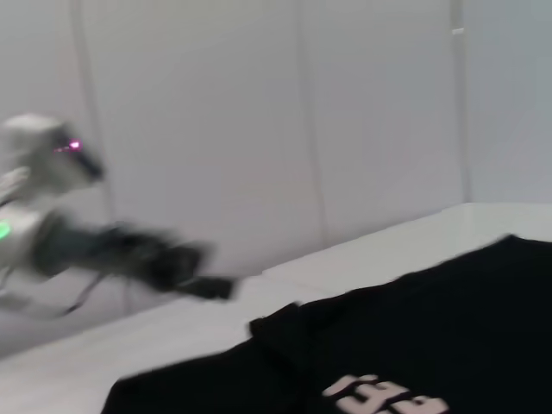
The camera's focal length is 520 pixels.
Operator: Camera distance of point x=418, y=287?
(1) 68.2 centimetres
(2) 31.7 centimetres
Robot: (1) 68.2 centimetres
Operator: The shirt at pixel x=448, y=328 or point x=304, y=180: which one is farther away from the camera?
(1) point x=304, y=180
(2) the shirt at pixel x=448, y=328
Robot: (1) point x=304, y=180
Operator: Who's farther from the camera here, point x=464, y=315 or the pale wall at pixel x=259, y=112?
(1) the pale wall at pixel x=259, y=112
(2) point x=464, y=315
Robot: (1) the pale wall at pixel x=259, y=112
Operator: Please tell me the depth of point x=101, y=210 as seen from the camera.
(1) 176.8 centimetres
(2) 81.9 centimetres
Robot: (2) 81.9 centimetres
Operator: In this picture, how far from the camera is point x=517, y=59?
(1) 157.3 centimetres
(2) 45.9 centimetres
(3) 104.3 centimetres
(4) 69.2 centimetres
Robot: (3) 104.3 centimetres
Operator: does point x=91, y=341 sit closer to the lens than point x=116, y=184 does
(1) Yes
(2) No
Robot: (1) Yes
